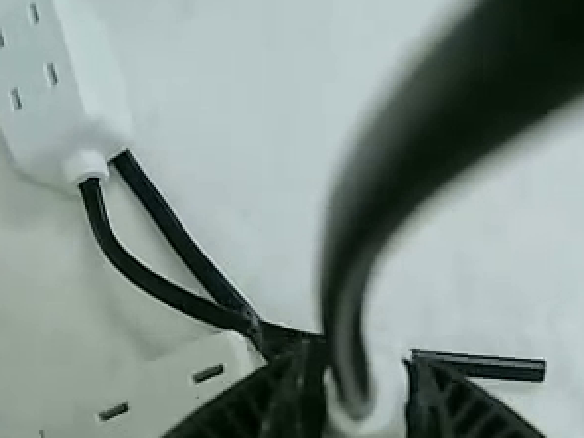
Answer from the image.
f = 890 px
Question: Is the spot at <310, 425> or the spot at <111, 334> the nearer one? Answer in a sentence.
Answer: The nearer to the camera, of the spot at <310, 425> and the spot at <111, 334>, is the spot at <310, 425>.

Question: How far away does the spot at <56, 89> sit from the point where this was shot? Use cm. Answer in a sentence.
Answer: The distance between the lens and the spot at <56, 89> is 23 centimeters.

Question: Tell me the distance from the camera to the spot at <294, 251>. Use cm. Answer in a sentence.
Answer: The estimated depth of the spot at <294, 251> from the camera is 22 centimeters.

